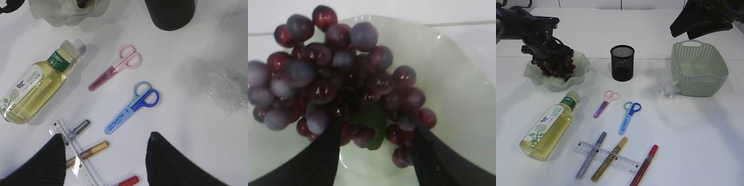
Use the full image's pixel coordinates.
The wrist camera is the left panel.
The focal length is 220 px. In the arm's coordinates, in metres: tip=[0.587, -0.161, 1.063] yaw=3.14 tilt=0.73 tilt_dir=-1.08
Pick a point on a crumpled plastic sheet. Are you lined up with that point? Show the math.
Crumpled plastic sheet: pixel (225, 91)
Spot straight below the gripper: (164, 136)
Error right in the picture ≈ 0.100 m
Error up in the picture ≈ 0.071 m
Picture right, in the arm's axes = (cos(yaw), sin(yaw)) = (cos(3.14), sin(3.14)) = (-1.000, 0.002)
Picture up, in the arm's axes = (-sin(yaw), cos(yaw)) = (-0.002, -1.000)
Move = error right × picture right + error up × picture up = 0.100 × (-1.000, 0.002) + 0.071 × (-0.002, -1.000) = (-0.100, -0.071) m
New position = tip + move = (0.587, -0.161) + (-0.100, -0.071) = (0.487, -0.232) m
Distance to move = √((-0.100)² + (-0.071)²) = 0.123 m
Lined up (within 0.02 m)? 0.123 ≥ 0.02, so no
